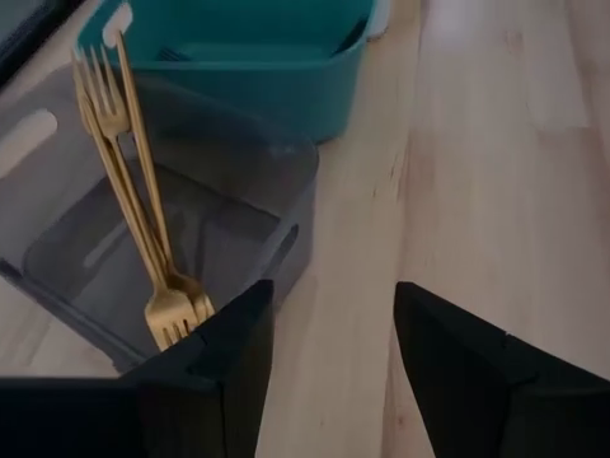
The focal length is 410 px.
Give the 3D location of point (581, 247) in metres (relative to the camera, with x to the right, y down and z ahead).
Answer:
(0.168, 0.011, 0.249)

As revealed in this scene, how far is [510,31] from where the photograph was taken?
0.380m

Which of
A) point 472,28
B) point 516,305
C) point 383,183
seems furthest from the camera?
point 472,28

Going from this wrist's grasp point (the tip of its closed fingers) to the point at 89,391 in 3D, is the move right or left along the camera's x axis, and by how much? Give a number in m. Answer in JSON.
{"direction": "left", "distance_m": 0.028}

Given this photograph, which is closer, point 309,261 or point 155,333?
point 155,333

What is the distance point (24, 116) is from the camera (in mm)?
249

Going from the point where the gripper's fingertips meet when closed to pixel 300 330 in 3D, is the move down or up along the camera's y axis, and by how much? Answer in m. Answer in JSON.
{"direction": "down", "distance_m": 0.037}

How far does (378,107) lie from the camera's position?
33.3 centimetres

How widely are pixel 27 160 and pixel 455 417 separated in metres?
0.288

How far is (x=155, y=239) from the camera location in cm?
21.5

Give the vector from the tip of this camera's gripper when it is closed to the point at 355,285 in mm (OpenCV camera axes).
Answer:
(20, 14, 135)

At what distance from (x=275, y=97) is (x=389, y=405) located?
0.182 m

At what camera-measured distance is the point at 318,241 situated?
0.264 m

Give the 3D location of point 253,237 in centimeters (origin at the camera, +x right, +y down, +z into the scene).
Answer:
(-3.4, 0.5, 26.9)

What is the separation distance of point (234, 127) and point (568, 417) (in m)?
0.223

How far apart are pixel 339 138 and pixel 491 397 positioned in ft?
0.882

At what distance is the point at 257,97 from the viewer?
0.807 ft

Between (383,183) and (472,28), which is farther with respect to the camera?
(472,28)

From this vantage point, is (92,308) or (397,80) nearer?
(92,308)

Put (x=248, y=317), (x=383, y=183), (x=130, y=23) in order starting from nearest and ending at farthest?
1. (x=248, y=317)
2. (x=383, y=183)
3. (x=130, y=23)

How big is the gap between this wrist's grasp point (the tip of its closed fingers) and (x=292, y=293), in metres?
0.138

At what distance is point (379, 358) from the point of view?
220mm

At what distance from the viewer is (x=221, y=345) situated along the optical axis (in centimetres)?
6.9

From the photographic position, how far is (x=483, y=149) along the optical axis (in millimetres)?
299

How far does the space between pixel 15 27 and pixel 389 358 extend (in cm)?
47.8

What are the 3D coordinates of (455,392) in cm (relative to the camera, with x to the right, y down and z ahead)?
(2.7, 3.0, 7.4)

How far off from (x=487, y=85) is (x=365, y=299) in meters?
0.220
